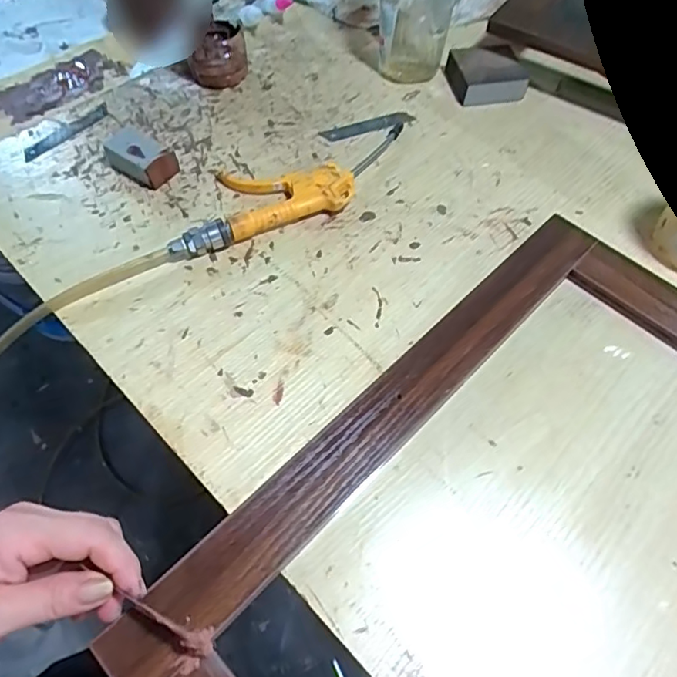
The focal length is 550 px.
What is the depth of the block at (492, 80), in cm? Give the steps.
Edge pixels: (445, 76), (529, 76)
Actual span ≈ 9.0 cm
Apparent span = 529 − 445 = 84 px
Distance = focal length × actual span / apparent span = 550 × 9.0 / 84 = 58.9 cm
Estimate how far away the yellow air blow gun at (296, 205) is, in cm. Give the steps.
Edge pixels: (168, 254), (402, 124)
Actual span ≈ 24.3 cm
Apparent span = √((402 − 168)² + (254 − 124)²) = 268 px
Distance = focal length × actual span / apparent span = 550 × 24.3 / 268 = 49.9 cm
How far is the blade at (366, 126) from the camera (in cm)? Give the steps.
Edge pixels: (322, 137), (412, 115)
Actual span ≈ 9.6 cm
Apparent span = √((412 − 322)² + (137 − 115)²) = 93 px
Distance = focal length × actual span / apparent span = 550 × 9.6 / 93 = 56.8 cm
